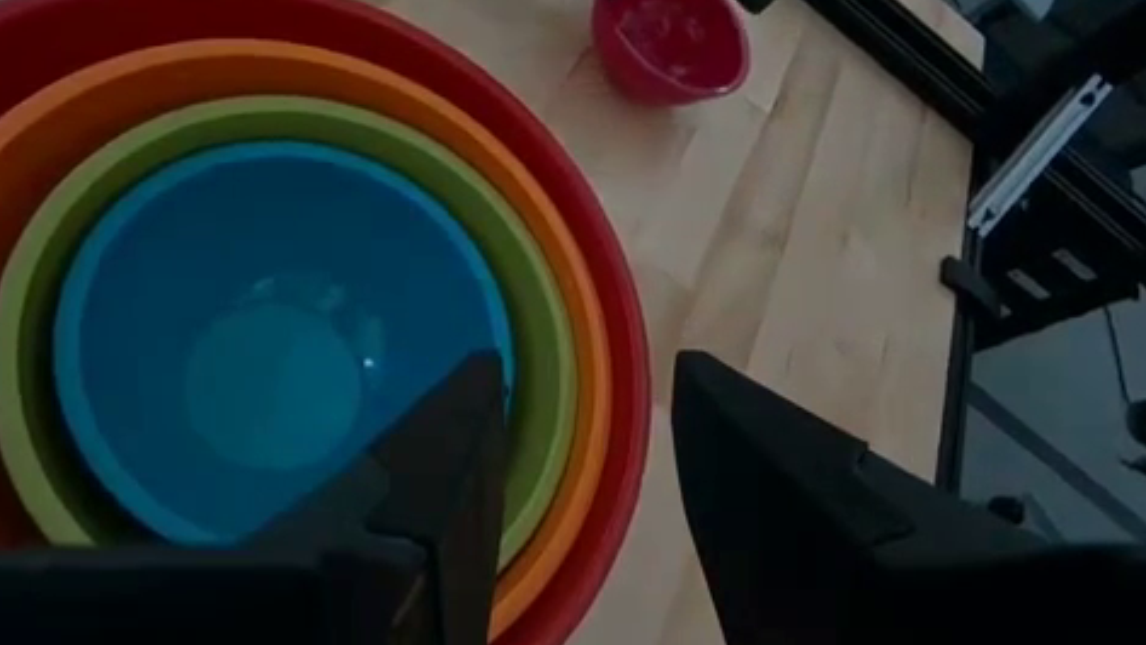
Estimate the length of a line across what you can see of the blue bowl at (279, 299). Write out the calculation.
Real size ~ 14.8 cm
Edges: (72, 428), (446, 213)
Size in the image = sqrt((446 - 72)**2 + (428 - 213)**2) = 431 px
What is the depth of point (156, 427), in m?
0.269
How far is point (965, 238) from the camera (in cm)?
64.1
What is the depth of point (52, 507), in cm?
20.6
